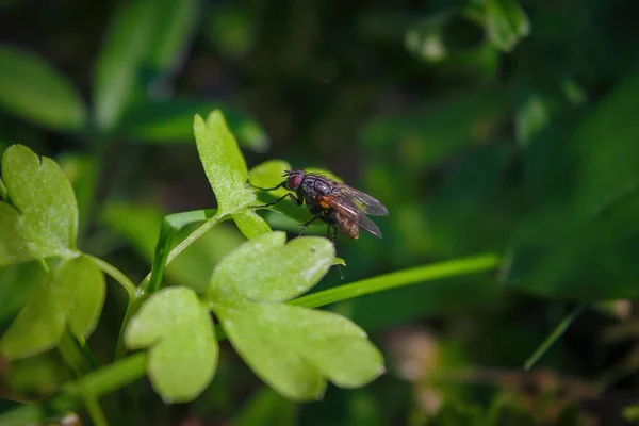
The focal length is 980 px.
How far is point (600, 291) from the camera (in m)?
0.10
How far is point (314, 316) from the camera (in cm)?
7.1
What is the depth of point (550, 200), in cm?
10.8
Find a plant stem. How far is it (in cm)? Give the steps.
Position in the image: (399, 279)
Endpoints: (289, 302), (497, 258)
Apparent size = sqrt((497 - 289)**2 + (302 - 258)**2) = 213 px
Actual size ~ 1.9 cm
Depth = focal length * actual size / apparent size = 980 * 1.9 / 213 = 8.7 cm
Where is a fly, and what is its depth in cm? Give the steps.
Position in the image: (331, 203)
Endpoints: (256, 186), (380, 231)
Apparent size = sqrt((380 - 256)**2 + (231 - 186)**2) = 132 px
Actual size ~ 1.3 cm
Depth = focal length * actual size / apparent size = 980 * 1.3 / 132 = 9.7 cm
